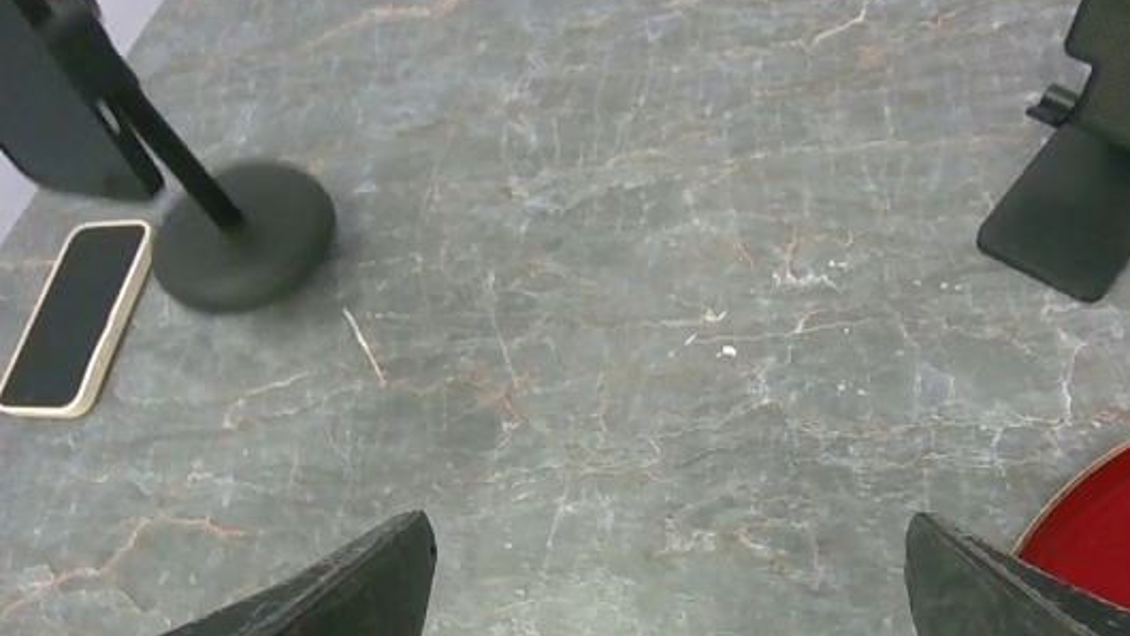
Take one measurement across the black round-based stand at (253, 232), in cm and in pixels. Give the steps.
Real size: about 11.7 cm
Opposite edges: (166, 289), (322, 188)
Size in pixels = sqrt((322 - 166)^2 + (289 - 188)^2) = 186 px
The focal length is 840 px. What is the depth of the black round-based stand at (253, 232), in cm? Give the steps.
Distance from the camera = focal length * real size / size in pixels = 840 * 11.7 / 186 = 52.8 cm
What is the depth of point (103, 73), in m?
0.372
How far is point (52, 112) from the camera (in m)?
0.372
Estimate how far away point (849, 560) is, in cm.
39.1
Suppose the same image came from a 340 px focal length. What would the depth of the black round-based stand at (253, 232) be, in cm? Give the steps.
Distance from the camera = focal length * real size / size in pixels = 340 * 11.7 / 186 = 21.4 cm
